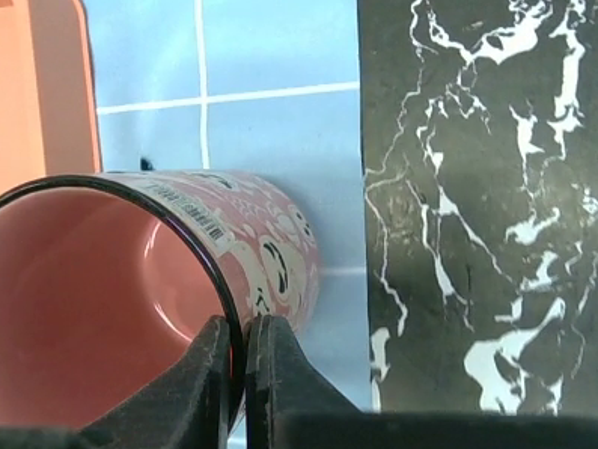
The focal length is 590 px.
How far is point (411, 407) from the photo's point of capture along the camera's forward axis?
0.26 meters

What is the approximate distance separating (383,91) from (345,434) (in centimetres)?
24.1

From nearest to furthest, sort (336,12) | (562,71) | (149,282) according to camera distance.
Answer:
(149,282) < (562,71) < (336,12)

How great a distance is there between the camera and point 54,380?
17.7 centimetres

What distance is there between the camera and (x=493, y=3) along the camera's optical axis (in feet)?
0.82

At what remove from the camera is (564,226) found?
0.25 m

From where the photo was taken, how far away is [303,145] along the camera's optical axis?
27.0cm

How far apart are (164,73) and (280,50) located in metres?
0.06

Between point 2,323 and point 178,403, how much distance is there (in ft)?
0.34

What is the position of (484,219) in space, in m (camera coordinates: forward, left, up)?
(0.253, -0.078, 0.002)

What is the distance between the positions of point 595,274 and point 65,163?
0.773ft

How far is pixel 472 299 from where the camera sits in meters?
0.26

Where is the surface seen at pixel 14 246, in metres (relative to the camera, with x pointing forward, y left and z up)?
(0.162, 0.080, -0.006)

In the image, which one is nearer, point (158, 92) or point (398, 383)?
point (398, 383)

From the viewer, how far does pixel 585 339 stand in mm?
244

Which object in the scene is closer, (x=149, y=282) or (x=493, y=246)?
(x=149, y=282)

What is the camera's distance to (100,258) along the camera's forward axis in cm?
19.4

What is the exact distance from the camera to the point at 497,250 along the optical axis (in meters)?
0.25

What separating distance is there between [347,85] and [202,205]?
0.436ft

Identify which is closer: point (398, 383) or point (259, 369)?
point (259, 369)

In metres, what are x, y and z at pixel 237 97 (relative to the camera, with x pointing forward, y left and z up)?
(0.277, 0.029, 0.059)

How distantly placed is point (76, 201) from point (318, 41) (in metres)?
0.15

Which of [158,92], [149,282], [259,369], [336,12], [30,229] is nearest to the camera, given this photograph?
[259,369]
